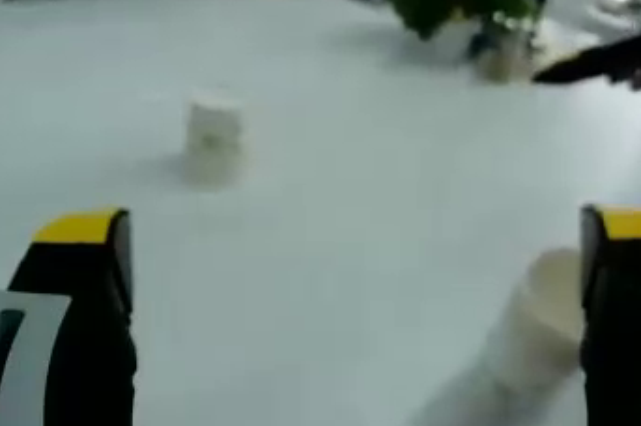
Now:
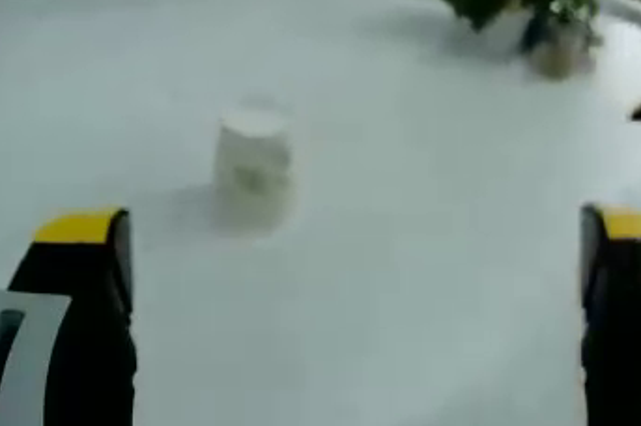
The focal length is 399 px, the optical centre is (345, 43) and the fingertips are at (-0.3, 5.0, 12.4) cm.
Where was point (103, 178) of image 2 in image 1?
[89, 182]
